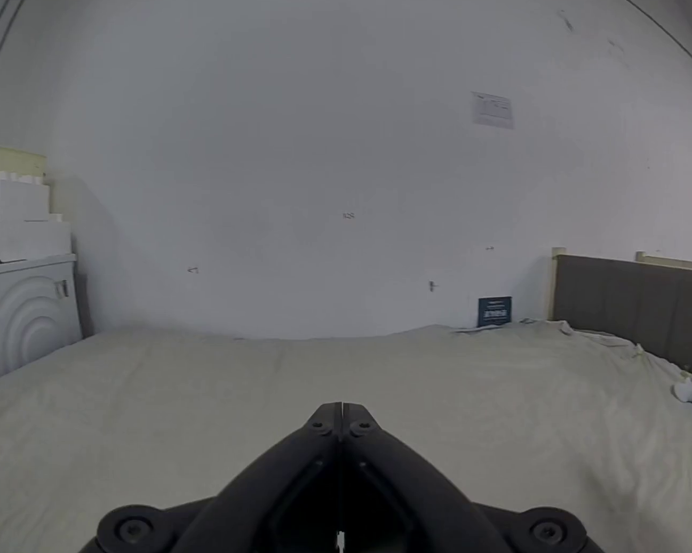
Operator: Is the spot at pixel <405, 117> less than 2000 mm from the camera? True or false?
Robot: true
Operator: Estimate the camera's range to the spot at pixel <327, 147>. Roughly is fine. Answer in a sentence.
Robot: The range from the camera to the spot at pixel <327, 147> is 1121 mm.
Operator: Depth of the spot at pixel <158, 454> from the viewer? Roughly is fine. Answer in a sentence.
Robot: The distance from the camera to the spot at pixel <158, 454> is 405 mm.
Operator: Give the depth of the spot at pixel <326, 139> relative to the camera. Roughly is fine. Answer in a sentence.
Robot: The distance between the camera and the spot at pixel <326, 139> comes out to 1117 mm.
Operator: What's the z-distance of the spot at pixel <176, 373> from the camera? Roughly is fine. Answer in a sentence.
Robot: The spot at pixel <176, 373> has a depth from the camera of 738 mm.
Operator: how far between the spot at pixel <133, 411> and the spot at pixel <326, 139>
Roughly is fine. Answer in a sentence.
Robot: The real-world distance between the spot at pixel <133, 411> and the spot at pixel <326, 139> is approximately 1104 mm.
